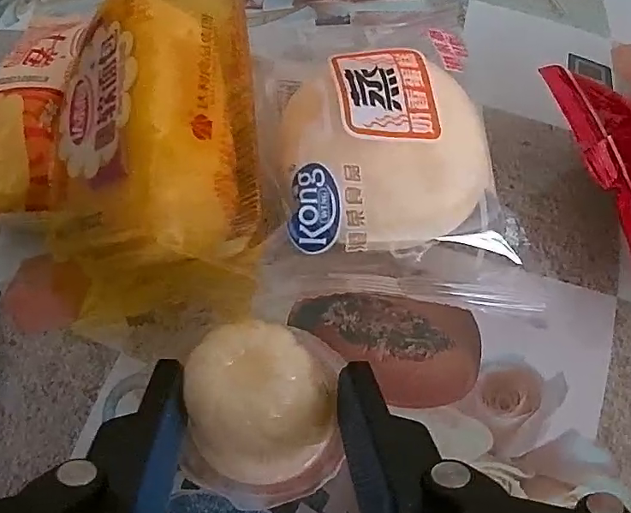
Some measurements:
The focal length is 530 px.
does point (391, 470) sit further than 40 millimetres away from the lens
yes
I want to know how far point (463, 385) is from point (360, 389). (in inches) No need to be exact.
approximately 2 inches
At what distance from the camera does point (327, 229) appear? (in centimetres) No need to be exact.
approximately 11 centimetres
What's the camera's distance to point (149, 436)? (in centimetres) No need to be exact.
approximately 8 centimetres
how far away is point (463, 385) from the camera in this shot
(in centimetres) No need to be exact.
approximately 13 centimetres
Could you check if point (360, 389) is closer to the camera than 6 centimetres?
no
